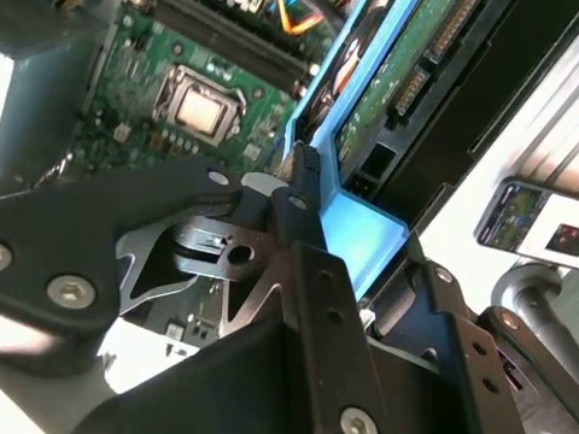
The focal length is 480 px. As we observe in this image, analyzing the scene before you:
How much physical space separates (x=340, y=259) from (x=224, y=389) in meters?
0.039

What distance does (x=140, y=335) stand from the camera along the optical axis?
0.349 m

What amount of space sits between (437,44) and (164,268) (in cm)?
8.2

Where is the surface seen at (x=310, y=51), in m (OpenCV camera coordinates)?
(0.018, -0.138, 0.399)

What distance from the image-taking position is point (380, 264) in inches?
5.17

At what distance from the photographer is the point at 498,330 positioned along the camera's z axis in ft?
0.360

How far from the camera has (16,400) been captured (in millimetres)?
61

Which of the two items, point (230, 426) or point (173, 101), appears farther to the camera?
point (173, 101)

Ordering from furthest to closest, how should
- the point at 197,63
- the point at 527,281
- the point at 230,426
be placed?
the point at 527,281, the point at 197,63, the point at 230,426

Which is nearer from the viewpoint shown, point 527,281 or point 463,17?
point 463,17

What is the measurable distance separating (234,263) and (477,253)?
17.80 inches

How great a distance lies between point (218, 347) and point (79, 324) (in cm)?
2.0

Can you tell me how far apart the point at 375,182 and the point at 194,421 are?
8.5cm

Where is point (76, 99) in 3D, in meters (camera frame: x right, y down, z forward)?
(-0.184, -0.102, 0.423)

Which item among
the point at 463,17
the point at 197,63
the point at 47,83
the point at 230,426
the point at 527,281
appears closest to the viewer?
the point at 230,426

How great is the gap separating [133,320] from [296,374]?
30.4 cm

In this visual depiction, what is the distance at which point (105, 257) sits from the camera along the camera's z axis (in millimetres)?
76

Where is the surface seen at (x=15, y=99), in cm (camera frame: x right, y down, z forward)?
(-16.7, -7.1, 29.7)

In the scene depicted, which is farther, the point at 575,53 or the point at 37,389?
the point at 575,53

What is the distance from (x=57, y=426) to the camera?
61 millimetres

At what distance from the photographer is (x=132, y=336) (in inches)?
13.76

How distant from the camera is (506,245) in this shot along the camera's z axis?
488 mm

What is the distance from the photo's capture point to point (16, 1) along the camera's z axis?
35.1 cm
